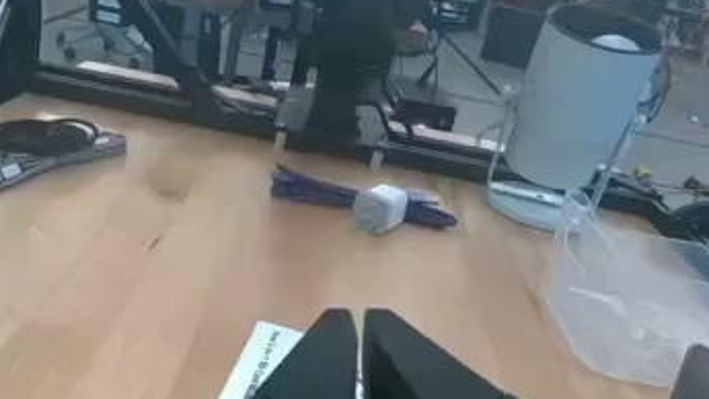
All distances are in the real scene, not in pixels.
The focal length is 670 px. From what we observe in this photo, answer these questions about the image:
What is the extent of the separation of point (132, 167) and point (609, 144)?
1.471ft

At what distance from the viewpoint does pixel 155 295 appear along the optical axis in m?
0.410

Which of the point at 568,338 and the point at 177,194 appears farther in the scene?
the point at 177,194

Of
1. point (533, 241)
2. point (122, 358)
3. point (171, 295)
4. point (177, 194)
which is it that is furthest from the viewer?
point (533, 241)

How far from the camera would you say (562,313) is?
1.633ft

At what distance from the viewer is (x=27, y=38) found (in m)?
0.710

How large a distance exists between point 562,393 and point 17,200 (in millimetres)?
407

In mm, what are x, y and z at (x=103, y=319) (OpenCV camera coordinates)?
(-146, 69, 372)

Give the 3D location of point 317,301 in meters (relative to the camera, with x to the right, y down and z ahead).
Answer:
(-0.026, 0.069, 0.452)

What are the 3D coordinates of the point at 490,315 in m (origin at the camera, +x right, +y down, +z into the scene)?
(0.097, 0.085, 0.492)

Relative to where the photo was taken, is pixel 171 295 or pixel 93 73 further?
pixel 93 73

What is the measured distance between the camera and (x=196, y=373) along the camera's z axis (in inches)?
13.74

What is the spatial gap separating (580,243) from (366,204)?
0.174 metres

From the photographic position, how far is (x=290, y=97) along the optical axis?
77.0cm

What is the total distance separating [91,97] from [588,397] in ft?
1.937

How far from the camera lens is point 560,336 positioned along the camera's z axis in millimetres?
488

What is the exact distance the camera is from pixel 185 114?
0.745 m

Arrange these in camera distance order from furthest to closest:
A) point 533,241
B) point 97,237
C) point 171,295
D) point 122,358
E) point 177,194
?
1. point 533,241
2. point 177,194
3. point 97,237
4. point 171,295
5. point 122,358

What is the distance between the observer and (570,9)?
25.48 inches

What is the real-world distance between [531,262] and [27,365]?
43.0 cm

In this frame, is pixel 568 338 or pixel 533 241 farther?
pixel 533 241

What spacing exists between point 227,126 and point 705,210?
522mm

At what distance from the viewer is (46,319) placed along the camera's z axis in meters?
0.358
